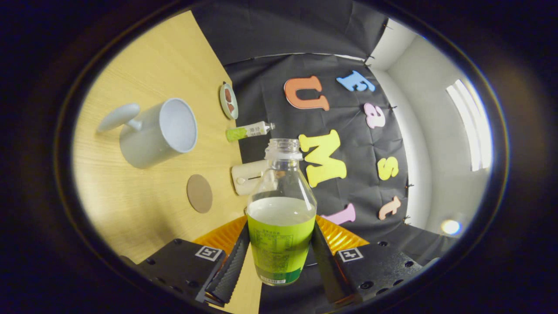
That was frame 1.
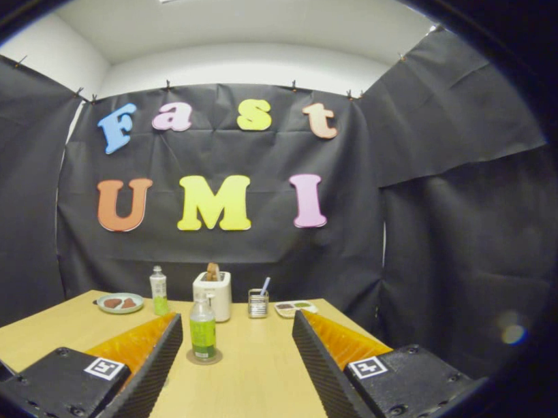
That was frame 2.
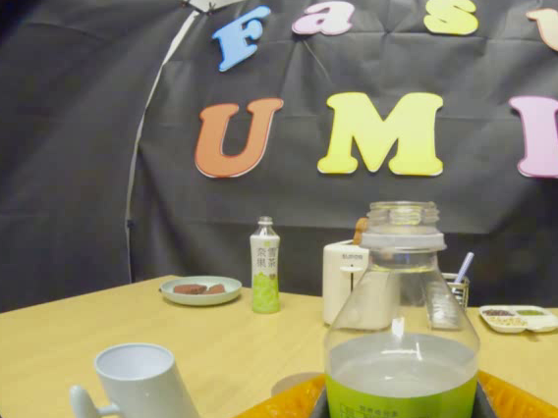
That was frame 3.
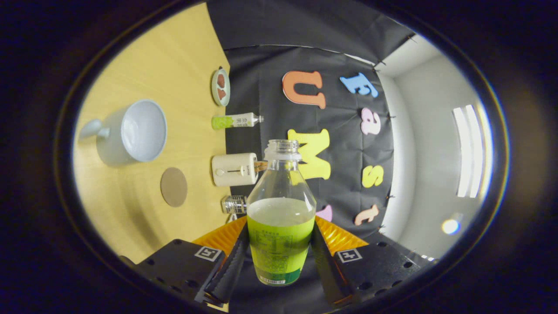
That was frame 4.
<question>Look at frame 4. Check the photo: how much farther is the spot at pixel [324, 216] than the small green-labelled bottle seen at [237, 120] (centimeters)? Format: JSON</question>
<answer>{"estimate_cm": 38.3}</answer>
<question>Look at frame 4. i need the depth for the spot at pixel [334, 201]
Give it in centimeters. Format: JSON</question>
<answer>{"estimate_cm": 89.4}</answer>
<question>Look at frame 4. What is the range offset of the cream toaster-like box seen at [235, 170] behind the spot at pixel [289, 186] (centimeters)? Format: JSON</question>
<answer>{"estimate_cm": 37.7}</answer>
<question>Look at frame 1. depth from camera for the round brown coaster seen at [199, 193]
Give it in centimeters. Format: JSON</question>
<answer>{"estimate_cm": 32.4}</answer>
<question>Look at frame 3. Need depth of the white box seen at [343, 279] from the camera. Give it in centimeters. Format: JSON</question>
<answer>{"estimate_cm": 52.0}</answer>
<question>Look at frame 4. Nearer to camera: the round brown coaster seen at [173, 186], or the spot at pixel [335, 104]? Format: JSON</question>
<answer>{"estimate": "round brown coaster seen at [173, 186]"}</answer>
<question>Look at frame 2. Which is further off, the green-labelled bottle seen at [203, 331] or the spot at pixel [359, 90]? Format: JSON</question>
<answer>{"estimate": "spot at pixel [359, 90]"}</answer>
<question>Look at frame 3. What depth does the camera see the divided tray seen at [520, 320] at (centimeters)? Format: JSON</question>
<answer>{"estimate_cm": 42.5}</answer>
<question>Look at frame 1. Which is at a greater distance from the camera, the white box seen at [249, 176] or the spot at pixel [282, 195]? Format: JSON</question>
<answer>{"estimate": "white box seen at [249, 176]"}</answer>
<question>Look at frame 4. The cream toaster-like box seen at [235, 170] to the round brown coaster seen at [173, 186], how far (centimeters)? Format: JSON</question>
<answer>{"estimate_cm": 24.3}</answer>
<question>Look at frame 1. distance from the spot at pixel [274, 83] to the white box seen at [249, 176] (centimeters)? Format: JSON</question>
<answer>{"estimate_cm": 73.5}</answer>
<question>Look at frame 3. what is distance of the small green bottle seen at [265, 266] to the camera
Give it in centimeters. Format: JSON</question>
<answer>{"estimate_cm": 65.1}</answer>
